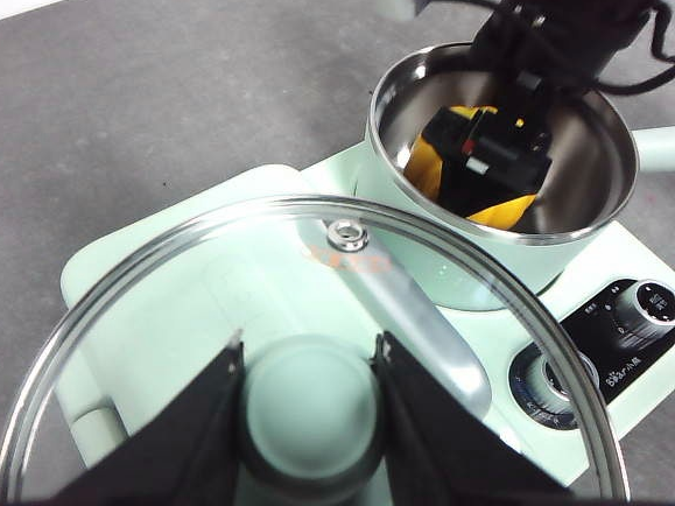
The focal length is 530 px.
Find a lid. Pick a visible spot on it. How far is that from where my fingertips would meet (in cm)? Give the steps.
Where the fingertips would meet: pixel (315, 353), depth ≈ 12.3 cm
Lid: pixel (261, 351), depth ≈ 10.8 cm
Forward = object depth − fingertip depth = 10.8 − 12.3 = -1.5 cm
Right of the fingertips ≈ -1.1 cm
Down from the fingertips ≈ -0.4 cm
Distance = √(forward² + right² + down²) = √((-1.5)² + (-1.1)² + (-0.4)²) = 1.9 cm
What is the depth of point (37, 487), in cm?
32.0
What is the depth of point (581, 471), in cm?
28.6
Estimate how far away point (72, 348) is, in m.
0.15
